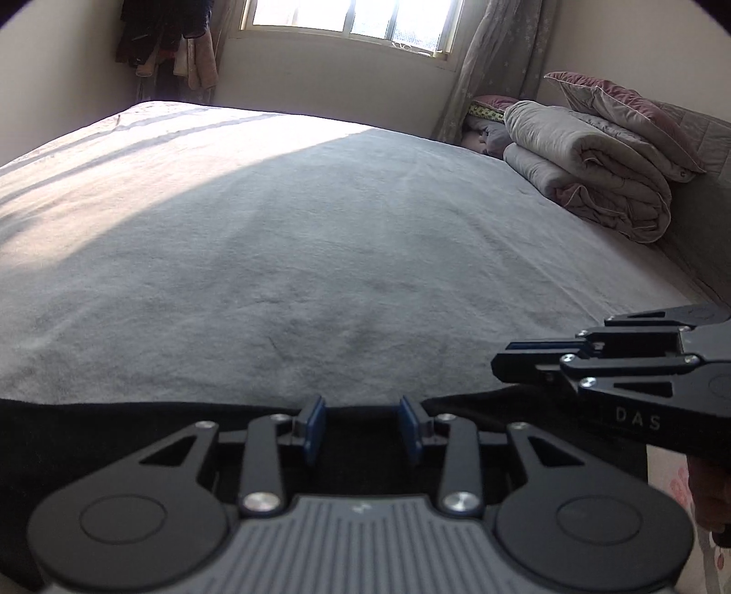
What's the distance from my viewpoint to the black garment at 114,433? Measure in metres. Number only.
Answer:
0.123
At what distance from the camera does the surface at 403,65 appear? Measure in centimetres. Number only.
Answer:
175.1
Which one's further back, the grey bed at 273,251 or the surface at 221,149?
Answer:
surface at 221,149
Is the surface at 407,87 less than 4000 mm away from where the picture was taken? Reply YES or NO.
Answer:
YES.
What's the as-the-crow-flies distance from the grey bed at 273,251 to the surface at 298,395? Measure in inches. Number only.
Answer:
5.8
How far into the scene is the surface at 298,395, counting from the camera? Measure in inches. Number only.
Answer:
6.9
